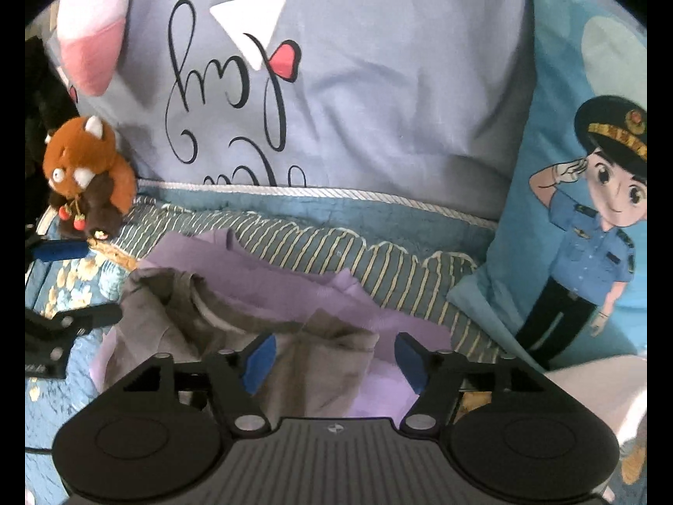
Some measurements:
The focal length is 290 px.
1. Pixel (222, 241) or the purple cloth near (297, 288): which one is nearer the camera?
It looks like the purple cloth near (297, 288) is nearer.
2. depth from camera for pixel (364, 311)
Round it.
Pixel (364, 311) sits about 10 inches away.
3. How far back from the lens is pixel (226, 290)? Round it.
Roughly 11 inches.
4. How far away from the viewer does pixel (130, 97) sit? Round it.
Its depth is about 13 inches.
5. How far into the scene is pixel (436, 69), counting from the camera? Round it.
It's about 8 inches away.
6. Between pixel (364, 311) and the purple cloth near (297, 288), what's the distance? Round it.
That's roughly 3 inches.
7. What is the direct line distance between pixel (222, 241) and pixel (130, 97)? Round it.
That's roughly 13 inches.
